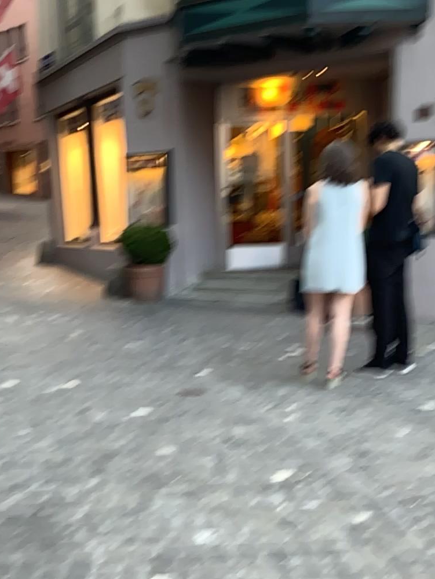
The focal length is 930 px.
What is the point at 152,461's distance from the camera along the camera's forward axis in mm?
4536

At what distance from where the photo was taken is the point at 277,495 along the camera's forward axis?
13.3 ft

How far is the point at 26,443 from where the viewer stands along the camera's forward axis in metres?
4.78

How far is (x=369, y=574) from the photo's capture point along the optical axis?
3.18 m

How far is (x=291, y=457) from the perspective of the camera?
4.63m
